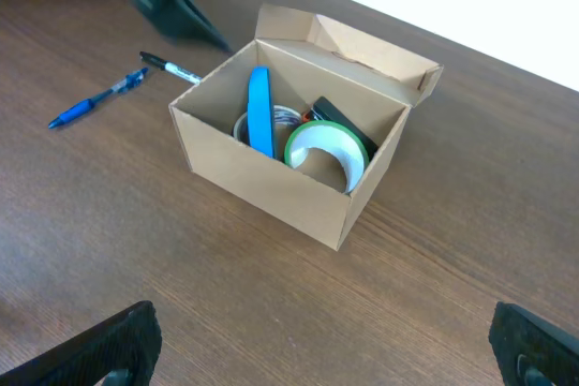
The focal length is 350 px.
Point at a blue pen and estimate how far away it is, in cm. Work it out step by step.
Pixel: (130, 82)
Opposite edges: (48, 125), (146, 72)
Span in the image = √((146 − 48)² + (125 − 72)²) = 111 px
Physical span ≈ 13.8 cm
Depth = focal length × physical span / span in the image = 350 × 13.8 / 111 = 43.5 cm
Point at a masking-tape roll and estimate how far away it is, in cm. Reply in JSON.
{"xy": [325, 135], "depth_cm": 37.4}
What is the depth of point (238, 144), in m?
0.300
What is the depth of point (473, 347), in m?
0.323
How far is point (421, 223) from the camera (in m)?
0.394
